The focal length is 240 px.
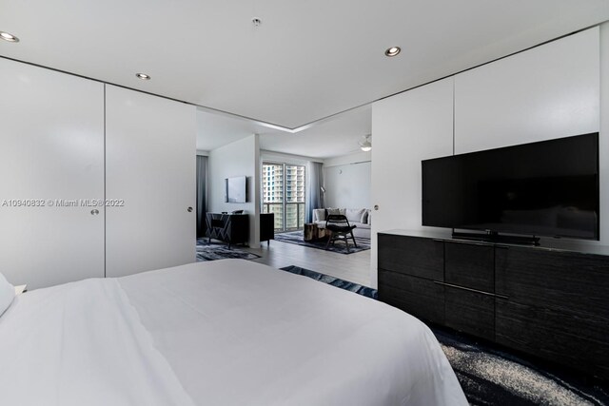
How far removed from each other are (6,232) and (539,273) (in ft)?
14.5

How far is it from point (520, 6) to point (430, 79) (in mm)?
977

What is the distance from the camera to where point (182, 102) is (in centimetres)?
322

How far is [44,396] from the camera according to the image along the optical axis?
2.02 ft

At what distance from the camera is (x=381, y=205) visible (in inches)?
124

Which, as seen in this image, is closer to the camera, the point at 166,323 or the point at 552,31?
the point at 166,323

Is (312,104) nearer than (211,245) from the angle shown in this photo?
Yes

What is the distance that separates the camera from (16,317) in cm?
104

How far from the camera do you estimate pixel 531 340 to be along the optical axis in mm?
1692

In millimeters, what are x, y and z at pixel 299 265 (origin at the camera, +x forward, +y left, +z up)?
(4199, 92, -1103)

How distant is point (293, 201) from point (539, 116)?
6.93 meters

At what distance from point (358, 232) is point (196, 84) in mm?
5529

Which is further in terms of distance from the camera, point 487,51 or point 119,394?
point 487,51

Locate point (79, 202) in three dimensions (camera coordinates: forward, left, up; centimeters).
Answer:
(251, 236, 1)

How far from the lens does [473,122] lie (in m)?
2.39

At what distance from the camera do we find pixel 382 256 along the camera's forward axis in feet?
8.45

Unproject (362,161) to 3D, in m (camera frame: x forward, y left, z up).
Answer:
(7.91, -1.91, 1.39)

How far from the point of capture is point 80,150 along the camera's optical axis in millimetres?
2516

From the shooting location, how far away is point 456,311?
81.1 inches

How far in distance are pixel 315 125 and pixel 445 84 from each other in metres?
2.40

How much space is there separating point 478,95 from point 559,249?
1556 mm

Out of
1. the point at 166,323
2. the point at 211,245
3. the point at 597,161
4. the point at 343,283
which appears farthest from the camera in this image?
the point at 211,245

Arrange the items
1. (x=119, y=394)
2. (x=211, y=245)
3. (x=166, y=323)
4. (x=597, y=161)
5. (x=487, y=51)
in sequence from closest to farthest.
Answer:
(x=119, y=394), (x=166, y=323), (x=597, y=161), (x=487, y=51), (x=211, y=245)
